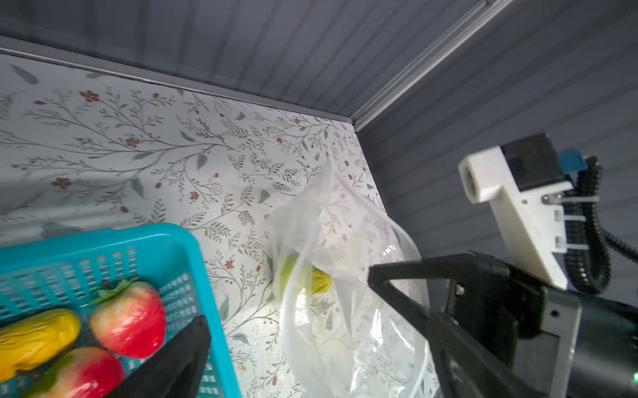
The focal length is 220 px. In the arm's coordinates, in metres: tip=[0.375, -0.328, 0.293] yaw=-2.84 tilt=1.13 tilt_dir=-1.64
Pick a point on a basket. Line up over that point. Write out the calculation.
Basket: at (54, 271)
Spot straight below the gripper: (184, 339)
Error right in the image ≈ -0.122 m
Error up in the image ≈ 0.043 m
Image right, in the arm's axes = (cos(yaw), sin(yaw)) = (cos(-2.84), sin(-2.84)) = (-0.955, -0.297)
Image up, in the arm's axes = (-sin(yaw), cos(yaw)) = (0.297, -0.955)
Move = error right · image right + error up · image up = -0.122 · (-0.955, -0.297) + 0.043 · (0.297, -0.955) = (0.129, -0.005) m
New position = tip + move = (0.375, -0.328) + (0.129, -0.005) = (0.504, -0.333) m
Length of the move = √(0.129² + (-0.005)²) = 0.129 m
Lined up to begin with (within 0.02 m)? 0.129 ≥ 0.02, so no
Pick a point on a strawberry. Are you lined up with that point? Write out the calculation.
Strawberry: at (129, 318)
Spot straight below the gripper: (184, 339)
Error right in the image ≈ -0.062 m
Error up in the image ≈ 0.016 m
Image right, in the arm's axes = (cos(yaw), sin(yaw)) = (cos(-2.84), sin(-2.84)) = (-0.955, -0.297)
Image up, in the arm's axes = (-sin(yaw), cos(yaw)) = (0.297, -0.955)
Move = error right · image right + error up · image up = -0.062 · (-0.955, -0.297) + 0.016 · (0.297, -0.955) = (0.064, 0.003) m
New position = tip + move = (0.375, -0.328) + (0.064, 0.003) = (0.439, -0.325) m
Length of the move = √(0.064² + 0.003²) = 0.064 m
Lined up (within 0.02 m)? 0.064 ≥ 0.02, so no
